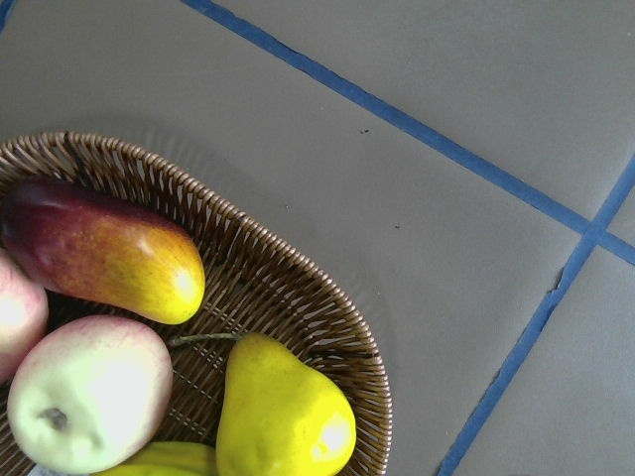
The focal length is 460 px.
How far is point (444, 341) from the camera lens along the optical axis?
298 millimetres

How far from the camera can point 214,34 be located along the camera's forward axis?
29.5cm

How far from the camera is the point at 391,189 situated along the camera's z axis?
29.6 centimetres

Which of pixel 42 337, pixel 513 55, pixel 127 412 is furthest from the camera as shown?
pixel 513 55

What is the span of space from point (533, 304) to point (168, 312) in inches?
8.87

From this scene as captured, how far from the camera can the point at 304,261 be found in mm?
253

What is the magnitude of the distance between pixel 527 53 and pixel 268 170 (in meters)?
0.180

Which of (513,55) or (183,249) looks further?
(513,55)

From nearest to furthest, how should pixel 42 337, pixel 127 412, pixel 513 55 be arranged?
pixel 127 412 → pixel 42 337 → pixel 513 55

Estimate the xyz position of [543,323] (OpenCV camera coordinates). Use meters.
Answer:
(0.145, 0.057, 0.296)

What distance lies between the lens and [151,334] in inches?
10.50

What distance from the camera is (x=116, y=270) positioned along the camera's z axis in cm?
24.1

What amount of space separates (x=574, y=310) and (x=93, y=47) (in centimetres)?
35.5

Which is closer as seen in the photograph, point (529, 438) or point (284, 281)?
point (284, 281)

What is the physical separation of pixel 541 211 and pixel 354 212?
11.9 centimetres

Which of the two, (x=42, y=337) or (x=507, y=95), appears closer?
(x=42, y=337)

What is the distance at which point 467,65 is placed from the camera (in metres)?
0.291

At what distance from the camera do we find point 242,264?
287 millimetres

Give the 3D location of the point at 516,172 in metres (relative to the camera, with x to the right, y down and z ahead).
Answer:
(0.126, -0.041, 0.293)

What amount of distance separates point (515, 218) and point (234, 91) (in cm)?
19.8

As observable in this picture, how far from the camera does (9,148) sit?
255 millimetres

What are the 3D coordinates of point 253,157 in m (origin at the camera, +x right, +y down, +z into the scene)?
(-0.042, -0.051, 0.297)

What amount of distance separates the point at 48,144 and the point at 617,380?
1.232 feet
